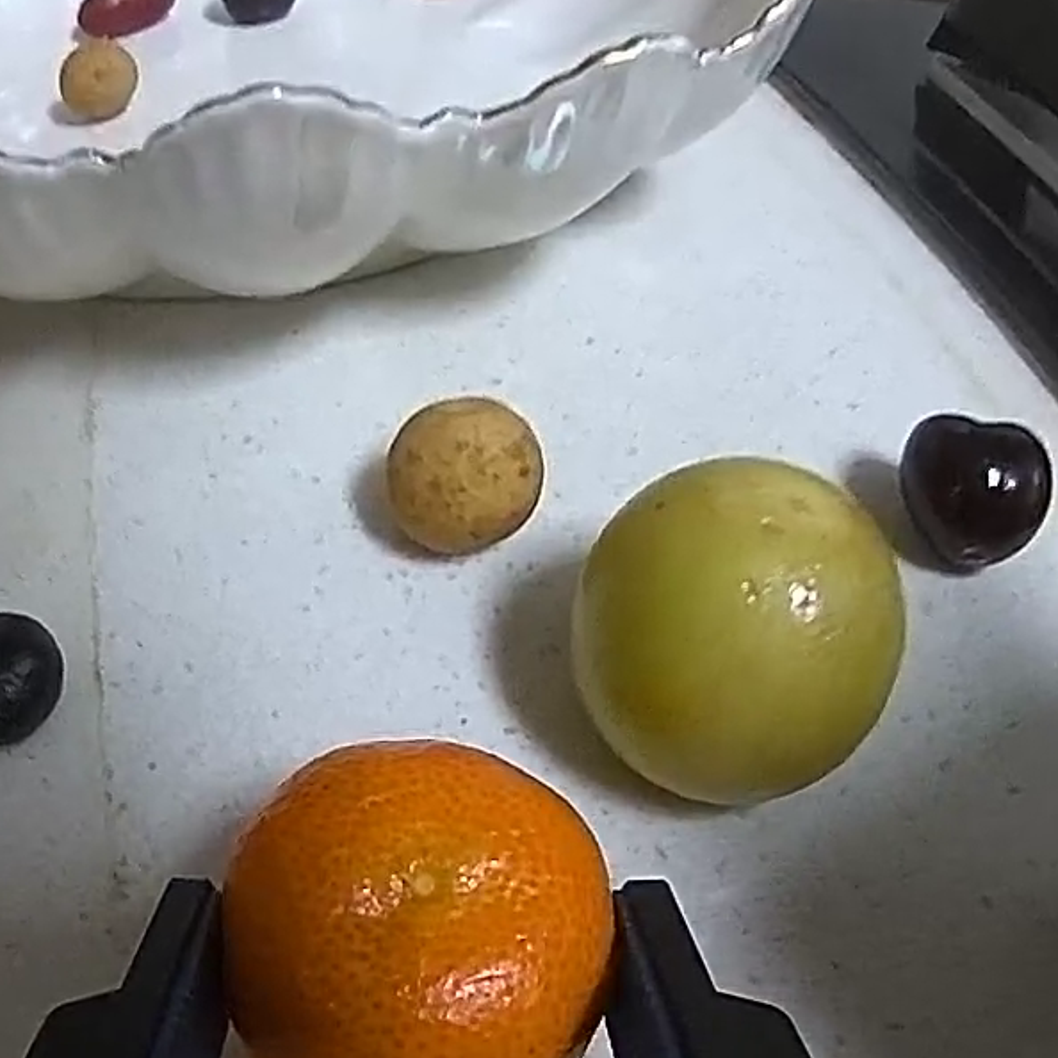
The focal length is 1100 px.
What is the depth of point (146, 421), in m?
0.209
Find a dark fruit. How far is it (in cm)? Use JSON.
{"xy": [976, 483], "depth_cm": 17.2}
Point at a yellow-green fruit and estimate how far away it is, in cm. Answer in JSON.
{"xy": [740, 602], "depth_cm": 13.3}
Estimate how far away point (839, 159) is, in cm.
27.3
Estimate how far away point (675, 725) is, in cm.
13.8
